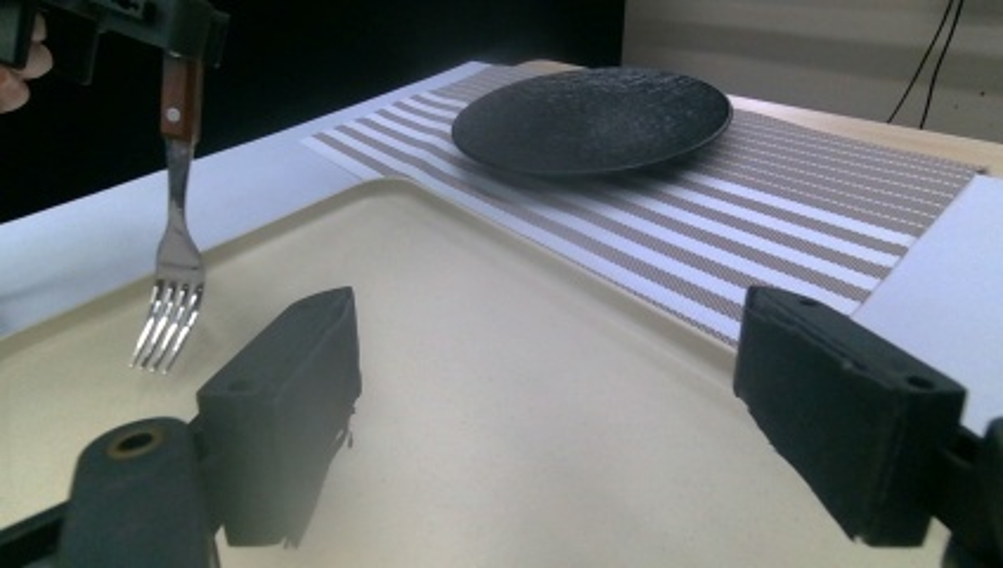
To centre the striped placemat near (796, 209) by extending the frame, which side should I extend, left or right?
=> right
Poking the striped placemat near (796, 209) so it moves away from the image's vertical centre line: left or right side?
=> left
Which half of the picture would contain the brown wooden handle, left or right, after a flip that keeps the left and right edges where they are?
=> left
